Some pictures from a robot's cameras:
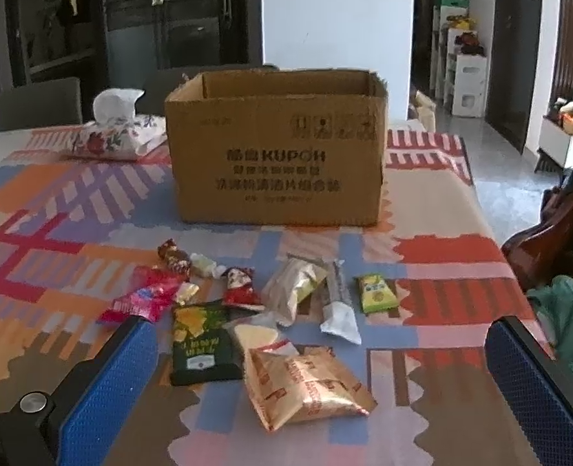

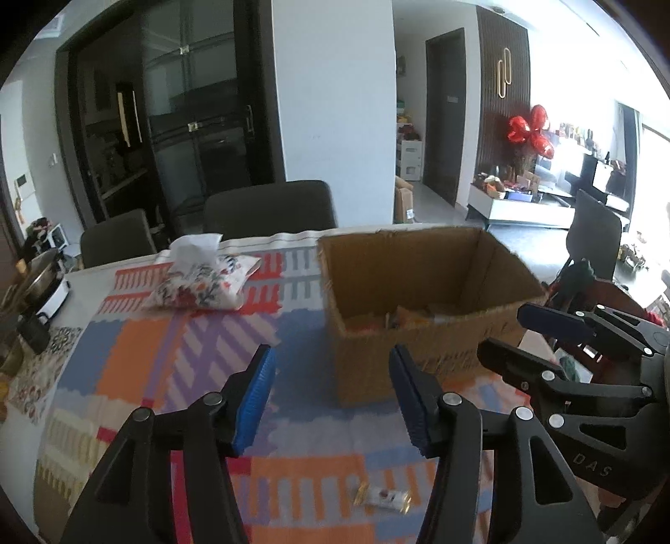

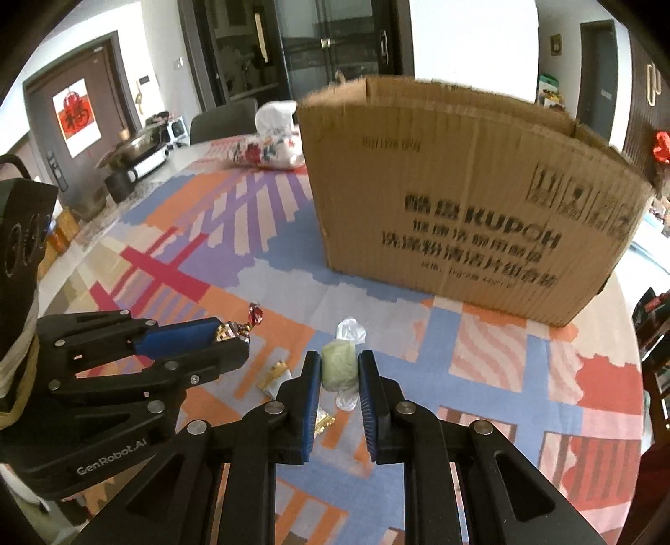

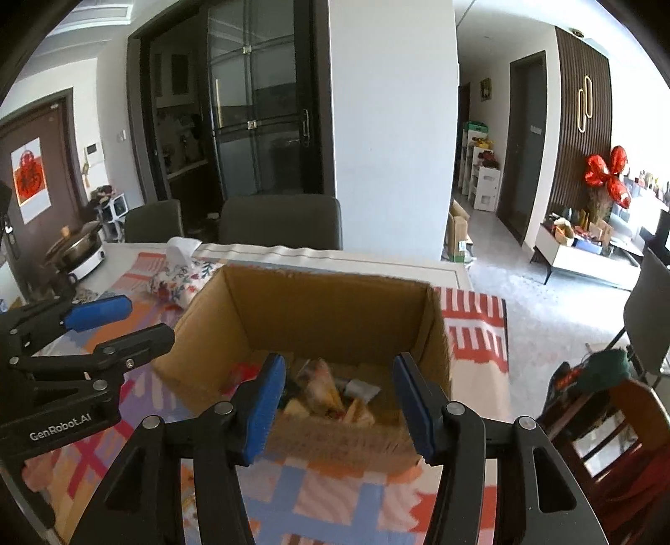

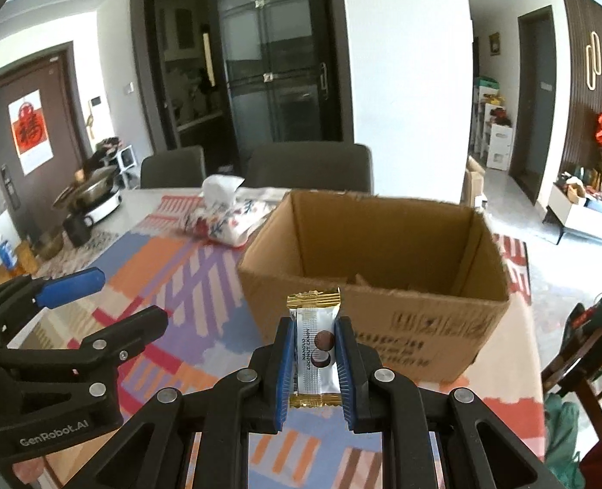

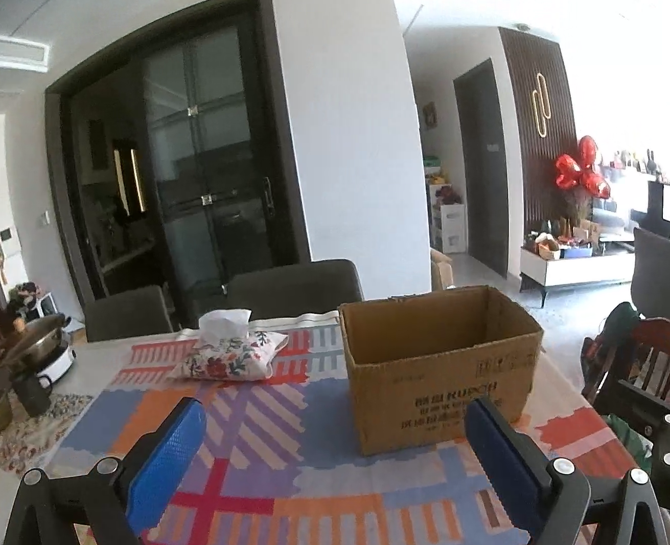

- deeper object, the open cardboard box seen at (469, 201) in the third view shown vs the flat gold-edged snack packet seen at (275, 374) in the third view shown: flat gold-edged snack packet
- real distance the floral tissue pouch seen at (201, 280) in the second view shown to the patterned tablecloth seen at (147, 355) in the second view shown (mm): 169
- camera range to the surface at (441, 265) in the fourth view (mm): 545
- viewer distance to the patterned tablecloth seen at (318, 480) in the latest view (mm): 321
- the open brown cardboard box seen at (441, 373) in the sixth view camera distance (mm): 303
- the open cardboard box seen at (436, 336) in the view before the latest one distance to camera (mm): 191
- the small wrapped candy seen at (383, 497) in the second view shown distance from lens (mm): 189
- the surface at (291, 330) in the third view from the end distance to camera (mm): 313
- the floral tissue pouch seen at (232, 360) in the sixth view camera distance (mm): 530
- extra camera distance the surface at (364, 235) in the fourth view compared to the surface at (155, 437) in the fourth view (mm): 1359
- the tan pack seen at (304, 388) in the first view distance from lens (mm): 226
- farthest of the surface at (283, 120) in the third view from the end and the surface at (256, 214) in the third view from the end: surface at (283, 120) in the third view from the end
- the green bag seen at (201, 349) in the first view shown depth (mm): 286
